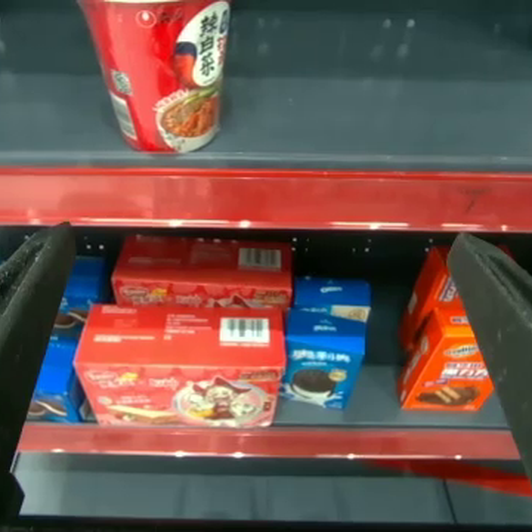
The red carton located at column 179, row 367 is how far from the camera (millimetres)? 516 mm
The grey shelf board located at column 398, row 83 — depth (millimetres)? 406 mm
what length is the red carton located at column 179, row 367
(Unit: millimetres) 222 mm
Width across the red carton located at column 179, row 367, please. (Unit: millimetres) 143 mm
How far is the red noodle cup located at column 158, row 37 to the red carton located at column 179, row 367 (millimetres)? 336 mm
